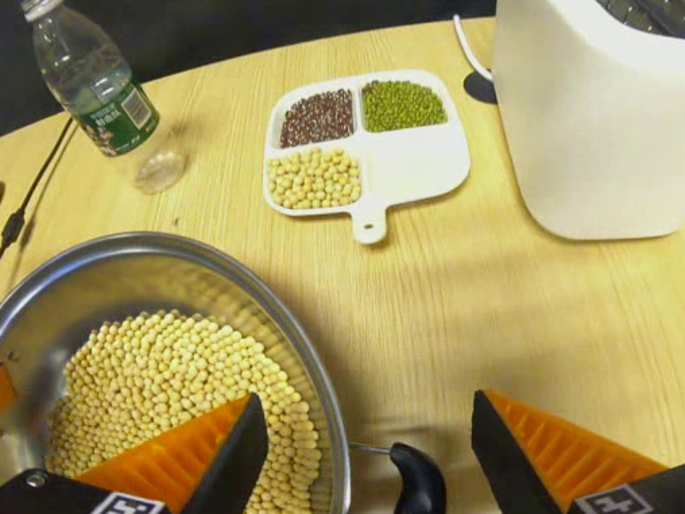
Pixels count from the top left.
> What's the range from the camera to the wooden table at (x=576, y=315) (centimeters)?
~24.0 cm
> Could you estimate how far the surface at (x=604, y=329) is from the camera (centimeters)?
~23.0 cm
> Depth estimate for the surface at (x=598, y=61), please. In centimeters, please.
~14.3 cm
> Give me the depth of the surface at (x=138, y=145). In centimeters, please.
~33.5 cm
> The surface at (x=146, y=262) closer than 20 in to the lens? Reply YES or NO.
YES
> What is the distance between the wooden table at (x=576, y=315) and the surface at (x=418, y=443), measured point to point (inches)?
~5.0 in
